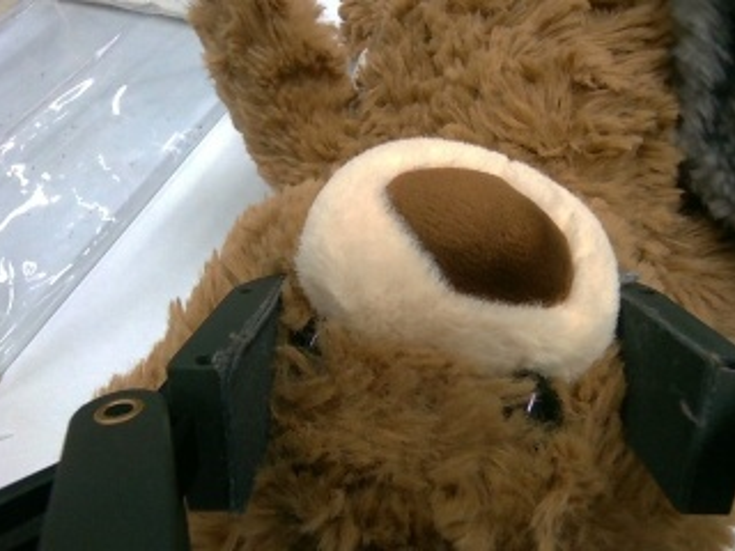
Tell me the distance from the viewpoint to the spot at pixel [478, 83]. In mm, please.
129 millimeters

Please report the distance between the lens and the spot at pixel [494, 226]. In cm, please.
7.9 centimeters

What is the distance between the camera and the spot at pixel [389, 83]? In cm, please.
14.5 centimeters

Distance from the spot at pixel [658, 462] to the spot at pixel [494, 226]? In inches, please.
1.7 inches

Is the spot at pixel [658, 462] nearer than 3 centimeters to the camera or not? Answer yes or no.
No

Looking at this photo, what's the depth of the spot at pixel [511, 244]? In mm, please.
78 millimeters

